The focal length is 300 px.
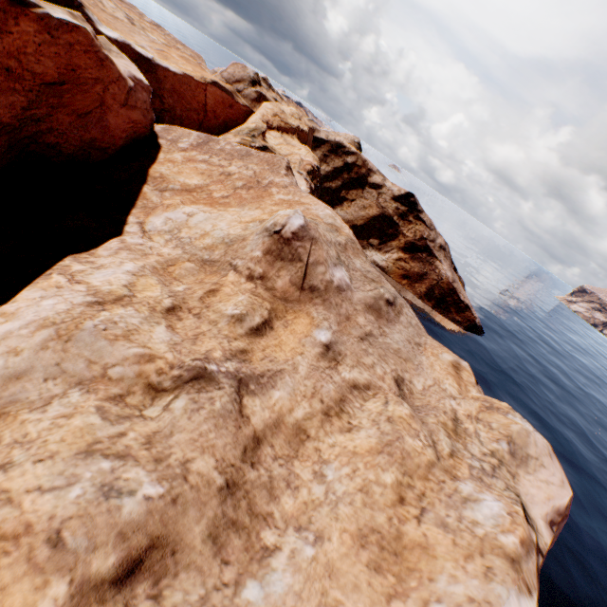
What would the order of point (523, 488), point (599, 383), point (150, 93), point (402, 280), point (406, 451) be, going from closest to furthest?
1. point (406, 451)
2. point (523, 488)
3. point (150, 93)
4. point (402, 280)
5. point (599, 383)

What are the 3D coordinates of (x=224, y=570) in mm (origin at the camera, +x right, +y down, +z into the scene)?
(-1534, 5172, 5879)

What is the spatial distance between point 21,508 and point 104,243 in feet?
32.6

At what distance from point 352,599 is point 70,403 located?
7.39 metres

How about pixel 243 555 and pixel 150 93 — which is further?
pixel 150 93

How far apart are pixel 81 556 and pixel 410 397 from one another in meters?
10.00

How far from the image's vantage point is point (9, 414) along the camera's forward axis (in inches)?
261

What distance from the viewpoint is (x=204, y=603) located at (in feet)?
17.3

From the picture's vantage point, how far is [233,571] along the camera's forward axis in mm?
5906

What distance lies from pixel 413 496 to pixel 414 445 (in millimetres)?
1392

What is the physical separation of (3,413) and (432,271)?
139ft

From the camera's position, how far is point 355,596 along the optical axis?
6059mm

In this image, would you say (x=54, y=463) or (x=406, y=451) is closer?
(x=54, y=463)

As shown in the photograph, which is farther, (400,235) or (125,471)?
(400,235)

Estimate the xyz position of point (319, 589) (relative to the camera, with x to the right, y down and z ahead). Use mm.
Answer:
(307, 5613, 5957)

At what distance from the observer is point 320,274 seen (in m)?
12.5

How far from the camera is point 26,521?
194 inches

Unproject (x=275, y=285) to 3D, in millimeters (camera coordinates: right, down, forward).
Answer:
(-1130, -709, 12258)

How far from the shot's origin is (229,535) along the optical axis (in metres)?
6.30

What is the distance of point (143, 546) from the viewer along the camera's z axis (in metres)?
5.30

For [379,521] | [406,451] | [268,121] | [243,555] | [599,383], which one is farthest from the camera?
[599,383]

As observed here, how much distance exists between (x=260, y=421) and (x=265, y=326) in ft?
11.7

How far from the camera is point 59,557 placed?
4727mm
